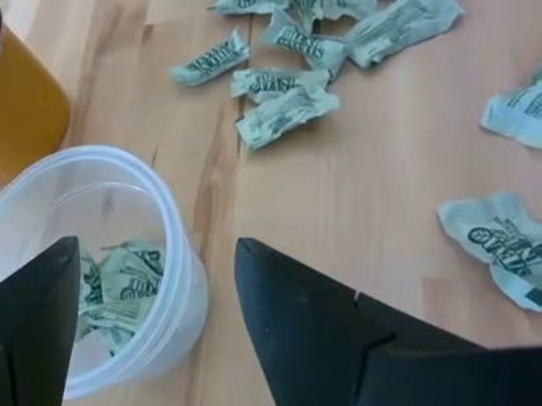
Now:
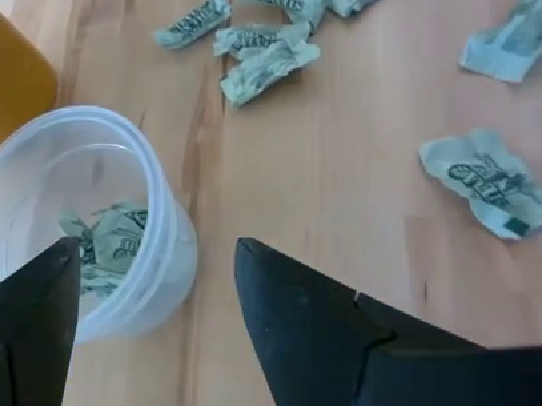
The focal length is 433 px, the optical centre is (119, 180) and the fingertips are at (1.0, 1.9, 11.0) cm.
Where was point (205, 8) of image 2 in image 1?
[224, 48]
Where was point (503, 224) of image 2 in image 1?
[524, 294]
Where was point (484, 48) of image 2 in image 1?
[505, 110]
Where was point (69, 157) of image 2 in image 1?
[82, 193]
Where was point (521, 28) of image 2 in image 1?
out of view
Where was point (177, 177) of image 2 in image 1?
[189, 218]
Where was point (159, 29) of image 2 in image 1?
[176, 66]
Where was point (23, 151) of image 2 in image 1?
[37, 184]
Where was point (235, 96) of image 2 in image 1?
[251, 139]
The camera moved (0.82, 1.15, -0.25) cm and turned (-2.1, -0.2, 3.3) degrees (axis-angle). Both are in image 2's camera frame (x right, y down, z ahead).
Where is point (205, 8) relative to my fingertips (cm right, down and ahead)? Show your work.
Same point in image 1: (224, 48)
Lens distortion: small
Corrected for the turn = (224, 48) rotated by (2.1, 0.2, -3.3) degrees = (219, 24)
Parallax in y = 24 − 8 = 16 px
Pixels from centre = 24 − 180 = -156 px
Depth = (focal length × move down − pixels from centre × move ahead) ÷ parallax = (433 × 1.15 − (-156) × (-0.25)) ÷ 16 = (497.95 − 39) ÷ 16 = 458.95 ÷ 16 = 28.7 cm
Right of the camera = (x − centre x) × depth ÷ focal length = (205 − 119) × 28.7 ÷ 433 = 5.7 cm
Down from the camera = (y − centre y) × depth ÷ focal length = (8 − 180) × 28.7 ÷ 433 = -11.4 cm
Offset = (right, down, depth) − fingertips = (5.7, -11.4, 28.7) − (1.0, 1.9, 11.0) = (4.7, -13.3, 17.7) cm
Between the fingers? no
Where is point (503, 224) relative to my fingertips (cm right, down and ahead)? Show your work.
Same point in image 1: (524, 294)
Lens distortion: small
Corrected for the turn = (524, 294) rotated by (2.1, 0.2, -3.3) degrees = (529, 254)
Parallax in y = 254 − 224 = 30 px
Pixels from centre = 254 − 180 = 74 px
Depth = (focal length × move down − pixels from centre × move ahead) ÷ parallax = (433 × 1.15 − 74 × (-0.25)) ÷ 30 = (497.95 − (-18.5)) ÷ 30 = 516.45 ÷ 30 = 17.2 cm
Right of the camera ≈ 15.4 cm
Down from the camera ≈ 1.8 cm
Offset = (right, down, depth) − fingertips = (15.4, 1.8, 17.2) − (1.0, 1.9, 11.0) = (14.4, -0.1, 6.2) cm
Between the fingers? no
